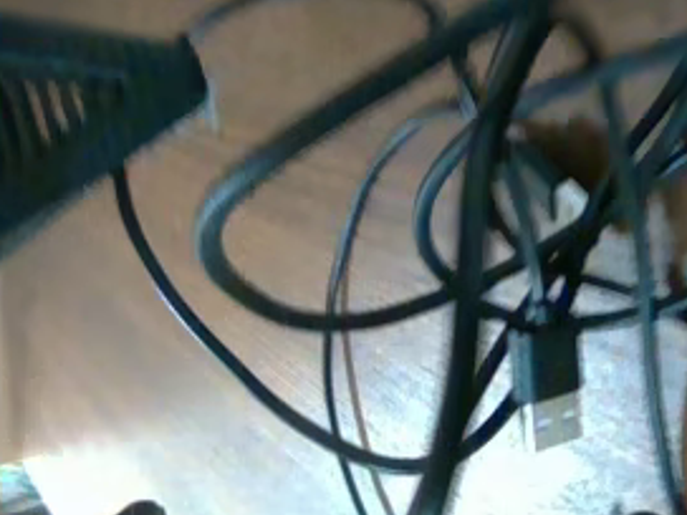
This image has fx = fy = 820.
How far away does the surface at (1,150) sit from the point where this was shot in mm? Leave out the unit.
Answer:
182
How far away does the surface at (223,384) sit from the point where this was shot in mm? Leave out the unit.
Answer:
397
How far away does the surface at (8,450) sit from the point where this was shot in mm? Leave out the unit.
Answer:
863
How far away does the surface at (612,185) sit from the point where this was shot in mm? Leave out the unit.
Answer:
188
